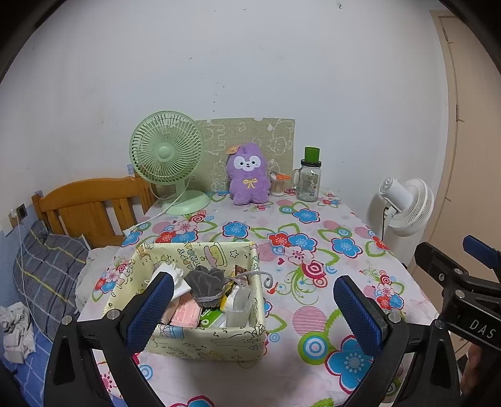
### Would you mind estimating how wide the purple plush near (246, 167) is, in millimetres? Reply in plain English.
The true width of the purple plush near (246, 167) is 127 mm.

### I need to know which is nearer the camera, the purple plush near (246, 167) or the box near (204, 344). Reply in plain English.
Of the purple plush near (246, 167) and the box near (204, 344), the one in front from the camera's view is the box.

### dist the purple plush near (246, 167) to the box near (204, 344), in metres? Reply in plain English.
Taking depth into account, the purple plush near (246, 167) and the box near (204, 344) are 0.543 m apart.

